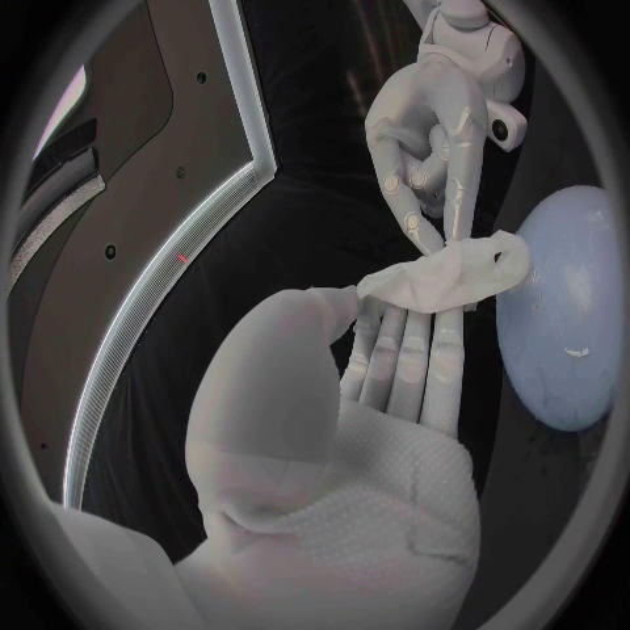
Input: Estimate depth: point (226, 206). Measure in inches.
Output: 48.4 in
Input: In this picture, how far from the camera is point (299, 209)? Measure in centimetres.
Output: 115.1 cm
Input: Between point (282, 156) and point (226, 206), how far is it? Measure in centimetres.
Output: 63.3 cm
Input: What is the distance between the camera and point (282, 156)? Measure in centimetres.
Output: 135.9 cm
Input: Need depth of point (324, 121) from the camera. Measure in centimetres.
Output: 101.0 cm
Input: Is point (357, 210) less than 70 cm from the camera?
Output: no
